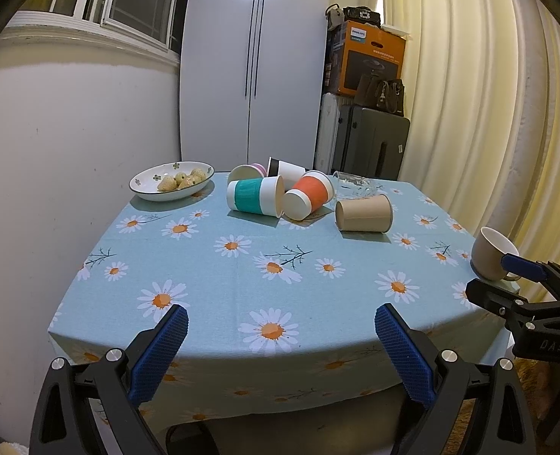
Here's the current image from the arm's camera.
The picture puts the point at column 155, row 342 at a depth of 72 millimeters.
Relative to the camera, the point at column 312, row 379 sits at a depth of 242 millimeters.
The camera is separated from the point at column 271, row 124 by 1556 millimeters.
